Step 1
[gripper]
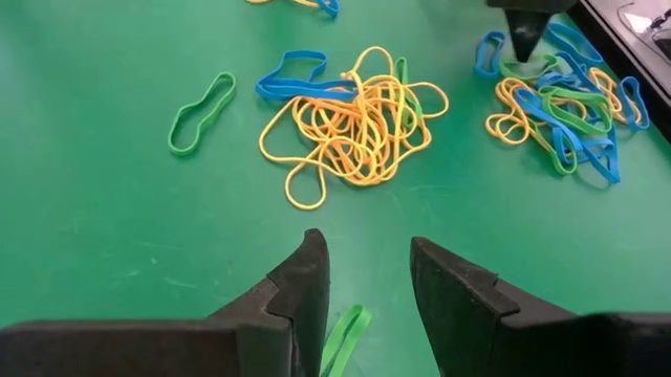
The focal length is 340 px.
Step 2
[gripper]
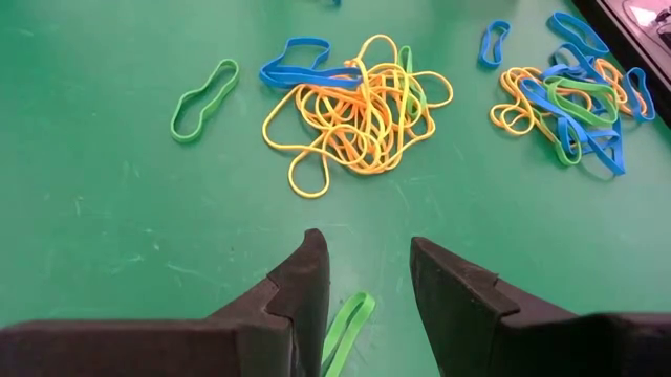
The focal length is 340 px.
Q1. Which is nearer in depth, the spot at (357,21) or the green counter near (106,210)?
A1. It's the green counter near (106,210).

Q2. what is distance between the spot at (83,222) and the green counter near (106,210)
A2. Looks like 1.2 centimeters.

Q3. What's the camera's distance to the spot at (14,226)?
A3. 17.9 centimeters from the camera.

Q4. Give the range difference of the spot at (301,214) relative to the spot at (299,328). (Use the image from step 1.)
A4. It's 15.8 centimeters farther away.

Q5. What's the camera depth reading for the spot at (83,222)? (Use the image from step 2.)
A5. The camera is 18.7 centimeters from the spot at (83,222).

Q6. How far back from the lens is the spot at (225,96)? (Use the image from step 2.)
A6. It's roughly 24.8 centimeters from the lens.

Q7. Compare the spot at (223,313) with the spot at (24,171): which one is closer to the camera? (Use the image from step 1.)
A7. Going with the spot at (223,313).

